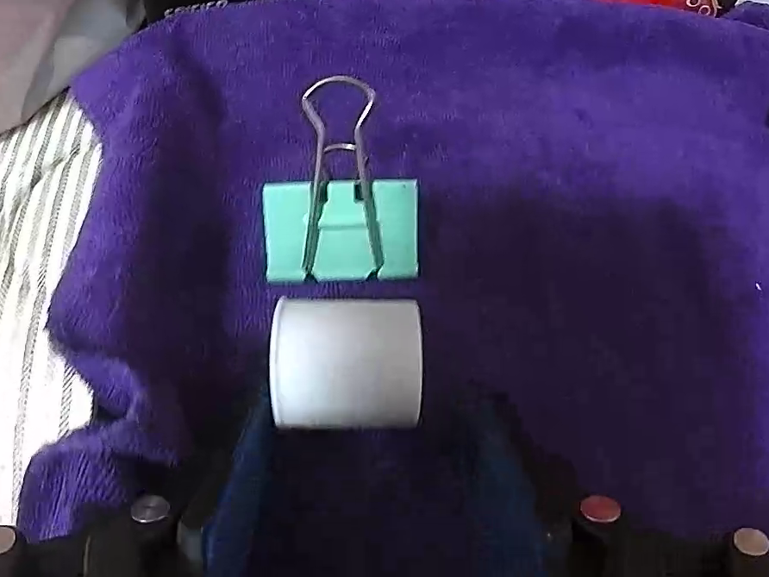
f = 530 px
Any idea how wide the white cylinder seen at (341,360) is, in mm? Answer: 31 mm
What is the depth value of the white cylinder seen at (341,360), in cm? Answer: 10.5 cm
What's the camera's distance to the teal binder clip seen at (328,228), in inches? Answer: 5.4 in
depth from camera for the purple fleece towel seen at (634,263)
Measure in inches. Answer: 5.9 in
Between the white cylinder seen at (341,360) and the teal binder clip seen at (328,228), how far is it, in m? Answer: 0.045 m
